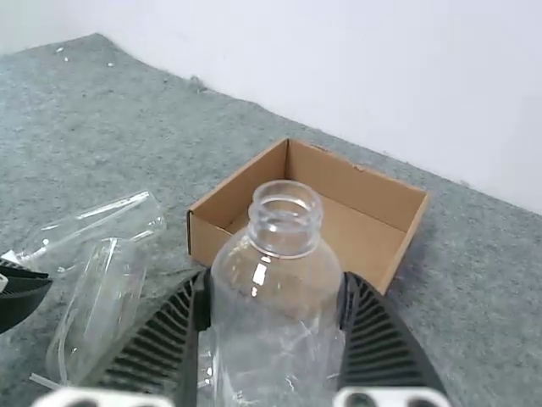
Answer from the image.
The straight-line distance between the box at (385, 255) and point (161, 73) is 19.0 inches.
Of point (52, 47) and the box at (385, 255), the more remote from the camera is point (52, 47).
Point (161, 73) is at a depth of 24.9 inches.
